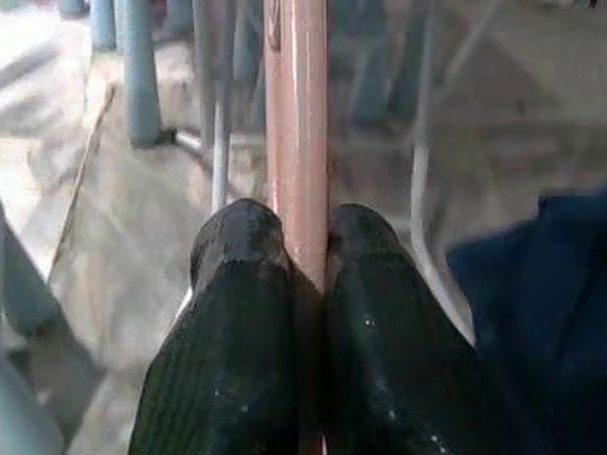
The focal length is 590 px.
Q: Depth to the spot at 108,315, please. Answer in cm.
A: ~101.4 cm
Q: Depth to the spot at 350,252, please. Answer in cm.
A: ~7.9 cm
Q: Depth to the spot at 359,293, please. Answer in cm.
A: ~7.1 cm
Q: Depth to the spot at 208,70, please. Answer in cm.
A: ~90.6 cm
Q: Depth to the spot at 97,293, please. Answer in cm.
A: ~104.4 cm
Q: Depth to the spot at 420,230, please. Answer in cm.
A: ~104.0 cm
